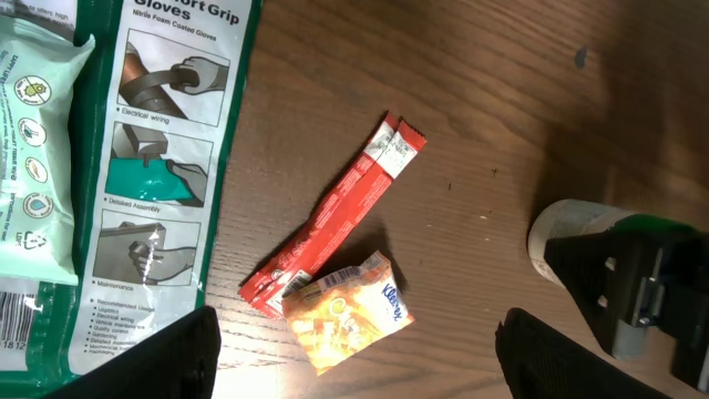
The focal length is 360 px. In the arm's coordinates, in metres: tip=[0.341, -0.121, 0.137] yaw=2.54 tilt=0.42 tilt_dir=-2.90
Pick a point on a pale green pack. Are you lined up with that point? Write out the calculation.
Pale green pack: pixel (42, 61)
Going straight down, the gripper lands at: (292, 219)
Gap right in the image ≈ -0.111 m
Gap up in the image ≈ 0.084 m
Image right, in the arm's axes = (cos(yaw), sin(yaw)) = (cos(2.54), sin(2.54)) = (-0.824, 0.566)
Image up, in the arm's axes = (-sin(yaw), cos(yaw)) = (-0.566, -0.824)
Move = gap right × image right + gap up × image up = -0.111 × (-0.824, 0.566) + 0.084 × (-0.566, -0.824) = (0.044, -0.132) m
Goal = tip + move = (0.341, -0.121) + (0.044, -0.132) = (0.385, -0.253) m
Distance to move = √(0.044² + (-0.132)²) = 0.139 m
Lined up (within 0.02 m)? 0.139 ≥ 0.02, so no
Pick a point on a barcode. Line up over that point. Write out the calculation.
Barcode: pixel (16, 311)
Going straight down, the gripper lands at: (292, 219)
Gap right in the image ≈ -0.148 m
Gap up in the image ≈ -0.041 m
Image right, in the arm's axes = (cos(yaw), sin(yaw)) = (cos(2.54), sin(2.54)) = (-0.824, 0.566)
Image up, in the arm's axes = (-sin(yaw), cos(yaw)) = (-0.566, -0.824)
Move = gap right × image right + gap up × image up = -0.148 × (-0.824, 0.566) + (-0.041) × (-0.566, -0.824) = (0.145, -0.050) m
Goal = tip + move = (0.341, -0.121) + (0.145, -0.050) = (0.486, -0.171) m
Distance to move = √(0.145² + (-0.050)²) = 0.153 m
Lined up before the move (within 0.02 m)? 0.153 ≥ 0.02, so no
